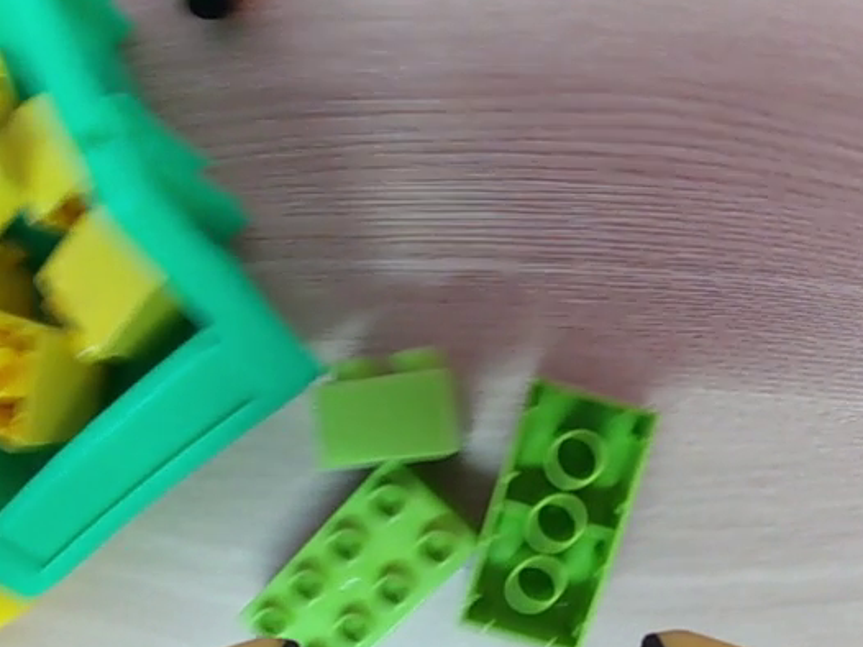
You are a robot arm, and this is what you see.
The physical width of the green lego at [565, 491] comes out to 3.2 cm.
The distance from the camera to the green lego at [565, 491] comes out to 16.1 cm.
